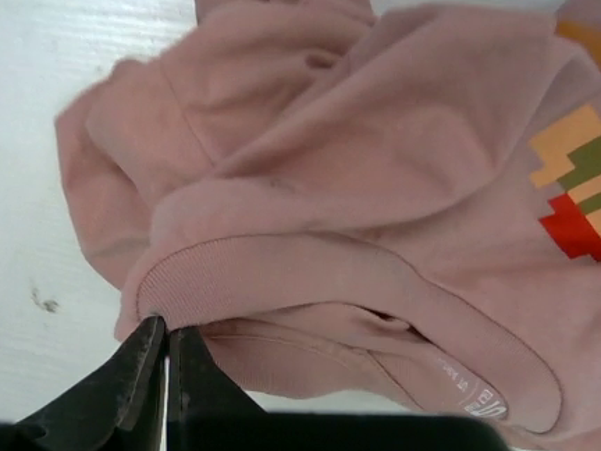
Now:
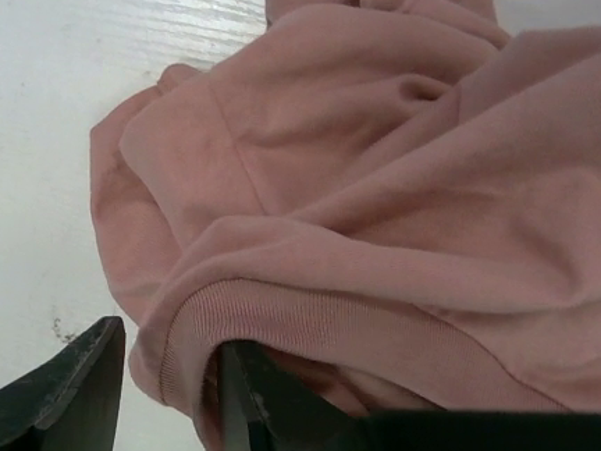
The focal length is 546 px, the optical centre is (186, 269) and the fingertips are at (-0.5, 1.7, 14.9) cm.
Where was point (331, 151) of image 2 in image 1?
[259, 111]
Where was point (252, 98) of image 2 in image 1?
[195, 75]
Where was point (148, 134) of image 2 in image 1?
[111, 111]
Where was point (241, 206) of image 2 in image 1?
[193, 160]
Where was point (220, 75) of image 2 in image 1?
[168, 60]
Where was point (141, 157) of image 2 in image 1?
[106, 132]
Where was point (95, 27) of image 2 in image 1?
[50, 32]
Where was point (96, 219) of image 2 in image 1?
[68, 193]
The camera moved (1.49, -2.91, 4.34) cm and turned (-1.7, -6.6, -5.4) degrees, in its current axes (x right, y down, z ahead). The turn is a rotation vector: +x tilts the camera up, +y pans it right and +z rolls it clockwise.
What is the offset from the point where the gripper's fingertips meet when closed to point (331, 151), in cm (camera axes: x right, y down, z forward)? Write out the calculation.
In image 1: (259, 111)
Lens distortion: small
Corrected for the turn = (259, 111) rotated by (1.7, 6.6, 5.4) degrees = (341, 100)
Disparity in y = 100 - 151 = -51 px
Pixels from centre = 100 - 269 = -169 px
Depth = (focal length * move down - pixels from centre * move ahead) / disparity = (546 * (-2.91) - (-169) * 4.34) / (-51) = (-1588.86 - (-733.46)) / (-51) = -855.4 / (-51) = 16.8 cm
Right of the camera = (x - centre x) * depth / focal length = (331 - 186) * 16.8 / 546 = 4.5 cm
Down from the camera = (y - centre y) * depth / focal length = (151 - 269) * 16.8 / 546 = -3.6 cm
Offset = (right, down, depth) - fingertips = (4.5, -3.6, 16.8) - (-0.5, 1.7, 14.9) = (5.0, -5.3, 1.9) cm
Is that point where the fingertips would close? no
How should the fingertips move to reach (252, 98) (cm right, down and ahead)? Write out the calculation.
In image 1: (195, 75)
Lens distortion: small
Corrected for the turn = (195, 75) rotated by (1.7, 6.6, 5.4) degrees = (278, 59)
Disparity in y = 59 - 98 = -39 px
Pixels from centre = 59 - 269 = -210 px
Depth = (focal length * move down - pixels from centre * move ahead) / disparity = (546 * (-2.91) - (-210) * 4.34) / (-39) = (-1588.86 - (-911.4)) / (-39) = -677.46 / (-39) = 17.4 cm
Right of the camera = (x - centre x) * depth / focal length = (252 - 186) * 17.4 / 546 = 2.1 cm
Down from the camera = (y - centre y) * depth / focal length = (98 - 269) * 17.4 / 546 = -5.4 cm
Offset = (right, down, depth) - fingertips = (2.1, -5.4, 17.4) - (-0.5, 1.7, 14.9) = (2.6, -7.1, 2.5) cm
Is that point where the fingertips would close? no
